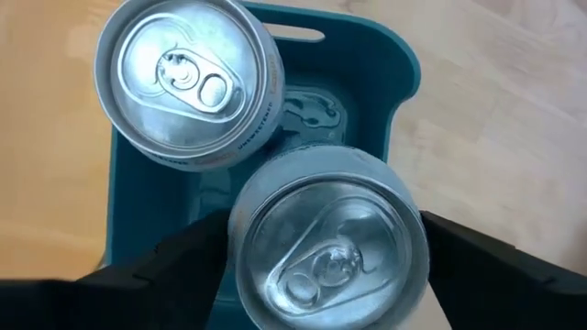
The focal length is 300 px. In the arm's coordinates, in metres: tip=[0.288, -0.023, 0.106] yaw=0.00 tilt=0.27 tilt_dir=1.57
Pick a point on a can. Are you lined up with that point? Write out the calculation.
Can: pixel (188, 65)
Going straight down, the gripper lands at: (322, 217)
Gap right in the picture ≈ -0.042 m
Gap up in the picture ≈ 0.051 m
Picture right, in the arm's axes = (cos(yaw), sin(yaw)) = (cos(0.00), sin(0.00)) = (1.000, 0.000)
Picture up, in the arm's axes = (-sin(yaw), cos(yaw)) = (0.000, 1.000)
Move = gap right × picture right + gap up × picture up = -0.042 × (1.000, 0.000) + 0.051 × (0.000, 1.000) = (-0.042, 0.051) m
New position = tip + move = (0.288, -0.023) + (-0.042, 0.051) = (0.246, 0.028) m
Length of the move = √((-0.042)² + 0.051²) = 0.066 m
Lined up (within 0.02 m)? 0.066 ≥ 0.02, so no
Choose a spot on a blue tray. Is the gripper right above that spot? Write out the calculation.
Blue tray: pixel (351, 70)
Going straight down, the gripper lands at: (322, 217)
Gap right in the picture ≈ 0.024 m
Gap up in the picture ≈ 0.070 m
Picture right, in the arm's axes = (cos(yaw), sin(yaw)) = (cos(0.00), sin(0.00)) = (1.000, 0.000)
Picture up, in the arm's axes = (-sin(yaw), cos(yaw)) = (0.000, 1.000)
Move = gap right × picture right + gap up × picture up = 0.024 × (1.000, 0.000) + 0.070 × (0.000, 1.000) = (0.024, 0.070) m
New position = tip + move = (0.288, -0.023) + (0.024, 0.070) = (0.312, 0.047) m
Length of the move = √(0.024² + 0.070²) = 0.074 m
Lined up (within 0.02 m)? 0.074 ≥ 0.02, so no
